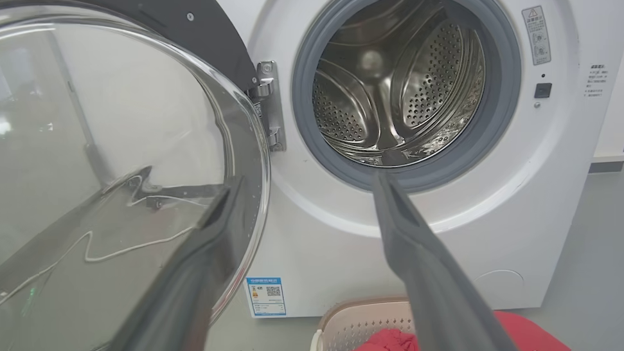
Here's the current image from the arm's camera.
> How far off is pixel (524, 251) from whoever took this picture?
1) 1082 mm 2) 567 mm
2
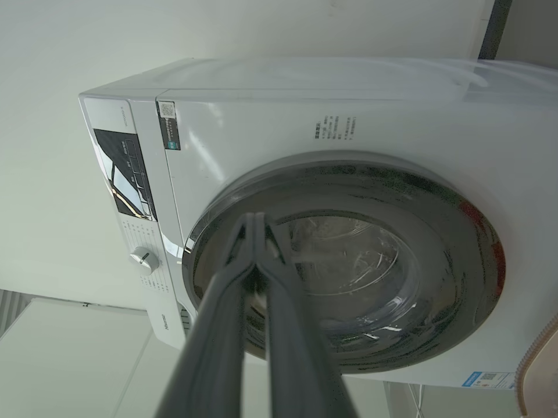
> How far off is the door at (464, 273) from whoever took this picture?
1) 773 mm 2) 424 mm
2
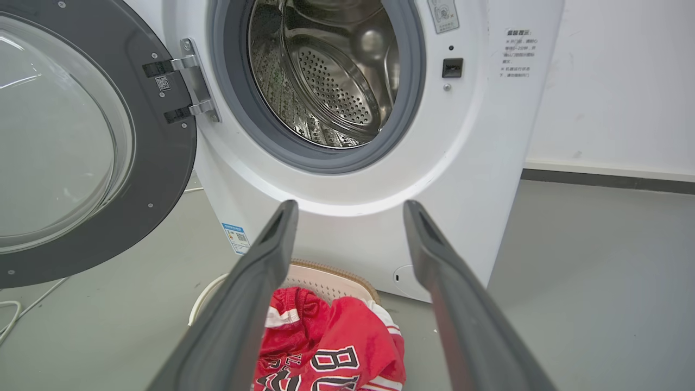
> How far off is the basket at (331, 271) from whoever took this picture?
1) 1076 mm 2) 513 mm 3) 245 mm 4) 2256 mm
2
